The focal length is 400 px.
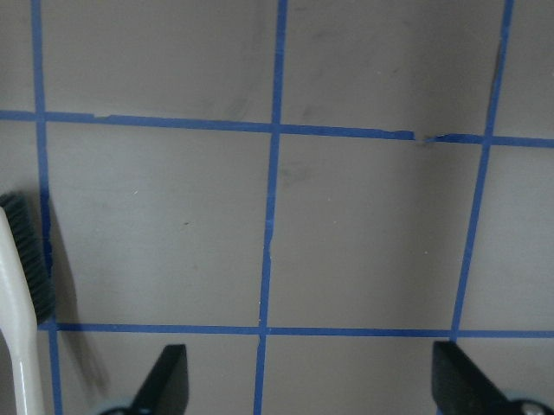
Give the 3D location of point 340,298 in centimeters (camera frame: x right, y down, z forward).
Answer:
(7.0, 11.2, 47.8)

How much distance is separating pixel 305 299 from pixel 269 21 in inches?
12.22

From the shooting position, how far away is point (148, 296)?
0.462m

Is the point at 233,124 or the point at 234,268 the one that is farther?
the point at 234,268

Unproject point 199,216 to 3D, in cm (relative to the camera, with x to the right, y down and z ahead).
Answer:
(-9.2, 1.3, 44.6)

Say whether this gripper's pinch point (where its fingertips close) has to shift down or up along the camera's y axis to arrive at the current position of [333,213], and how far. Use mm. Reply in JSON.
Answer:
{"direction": "up", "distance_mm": 50}

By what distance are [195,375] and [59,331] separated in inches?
6.56

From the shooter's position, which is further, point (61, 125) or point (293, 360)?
point (293, 360)

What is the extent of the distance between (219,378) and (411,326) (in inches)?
9.61

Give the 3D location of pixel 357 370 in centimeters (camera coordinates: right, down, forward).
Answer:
(9.5, 20.8, 50.0)

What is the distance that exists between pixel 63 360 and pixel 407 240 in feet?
1.409

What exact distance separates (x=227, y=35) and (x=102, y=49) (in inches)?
4.99

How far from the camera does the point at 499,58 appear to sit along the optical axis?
0.430 meters

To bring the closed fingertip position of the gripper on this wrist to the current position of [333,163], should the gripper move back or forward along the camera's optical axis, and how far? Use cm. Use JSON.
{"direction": "forward", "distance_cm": 28.3}

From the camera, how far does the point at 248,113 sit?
1.397 feet

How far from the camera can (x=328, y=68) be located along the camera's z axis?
42.1cm

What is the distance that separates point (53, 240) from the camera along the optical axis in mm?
441

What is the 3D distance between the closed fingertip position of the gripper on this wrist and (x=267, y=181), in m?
0.297

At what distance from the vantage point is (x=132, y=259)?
452 millimetres

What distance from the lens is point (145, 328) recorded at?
47.0cm

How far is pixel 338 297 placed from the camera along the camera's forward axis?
47.7 cm

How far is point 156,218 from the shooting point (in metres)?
0.444

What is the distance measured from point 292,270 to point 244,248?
61 millimetres

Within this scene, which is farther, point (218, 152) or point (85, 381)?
point (85, 381)

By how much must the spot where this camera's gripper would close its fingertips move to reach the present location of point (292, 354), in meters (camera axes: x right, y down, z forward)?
(0.001, 0.124, 0.330)
